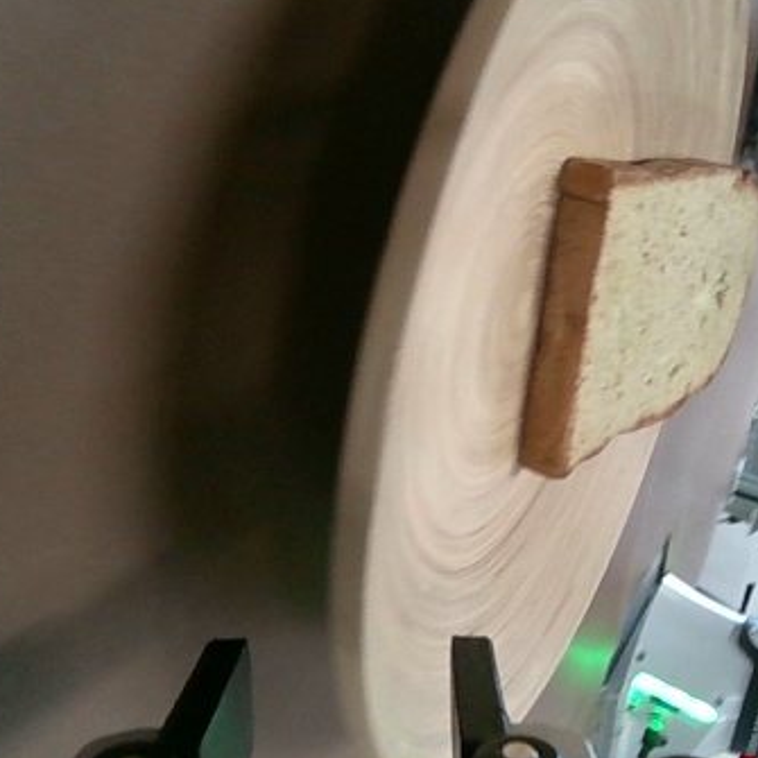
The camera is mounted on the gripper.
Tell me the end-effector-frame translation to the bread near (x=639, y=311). 9.2 cm right; 6.5 cm up; 15.4 cm forward
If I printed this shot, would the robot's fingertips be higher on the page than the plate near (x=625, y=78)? no
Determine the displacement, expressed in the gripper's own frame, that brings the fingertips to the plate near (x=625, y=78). 8.3 cm right; 14.4 cm up; 14.2 cm forward
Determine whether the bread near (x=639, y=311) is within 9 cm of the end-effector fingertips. no
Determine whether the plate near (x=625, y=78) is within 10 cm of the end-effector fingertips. no
